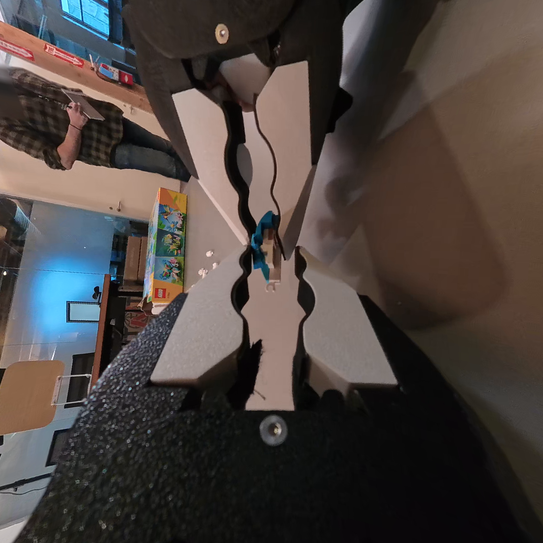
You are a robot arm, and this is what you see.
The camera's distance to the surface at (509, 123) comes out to 9 cm.
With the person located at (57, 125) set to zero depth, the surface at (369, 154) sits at -149 cm.
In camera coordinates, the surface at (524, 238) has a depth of 8 cm.
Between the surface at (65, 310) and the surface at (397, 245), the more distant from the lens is the surface at (65, 310).
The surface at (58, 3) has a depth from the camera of 367 cm.
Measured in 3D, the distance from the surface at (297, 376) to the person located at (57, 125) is 240 cm.
